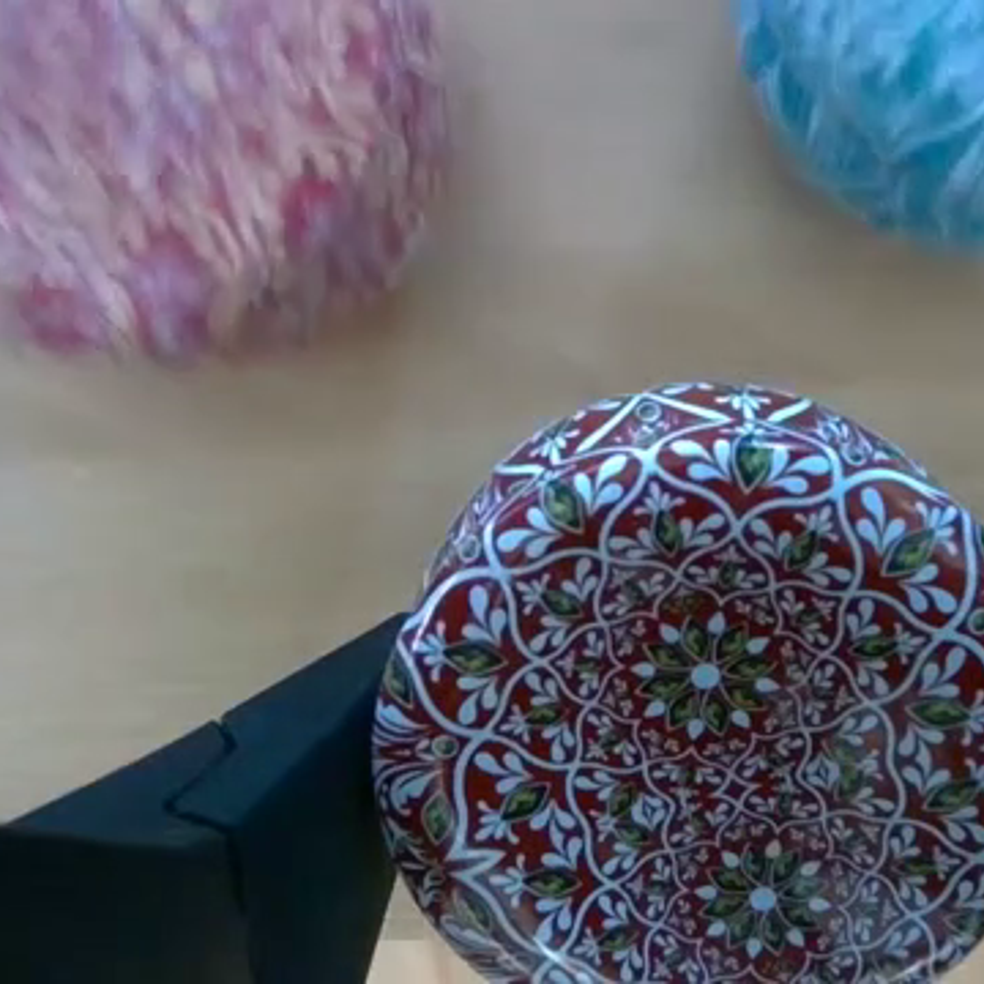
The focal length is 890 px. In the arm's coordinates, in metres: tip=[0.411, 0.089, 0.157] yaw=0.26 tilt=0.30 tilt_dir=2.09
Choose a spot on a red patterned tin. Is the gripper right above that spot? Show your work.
Red patterned tin: pixel (722, 687)
Going straight down, the gripper lands at: (688, 654)
Gap right in the picture ≈ 0.003 m
Gap up in the picture ≈ 0.006 m, ignoring height (the point only appears below the landing spot because of the viewpoint)
Picture right, in the arm's axes = (cos(yaw), sin(yaw)) = (cos(0.26), sin(0.26)) = (0.966, 0.257)
Picture up, in the arm's axes = (-sin(yaw), cos(yaw)) = (-0.257, 0.966)
Move = gap right × picture right + gap up × picture up = 0.003 × (0.966, 0.257) + 0.006 × (-0.257, 0.966) = (0.001, 0.007) m
New position = tip + move = (0.411, 0.089) + (0.001, 0.007) = (0.412, 0.096) m
Distance to move = √(0.001² + 0.007²) = 0.007 m
Lined up (within 0.02 m)? 0.007 < 0.02, so yes
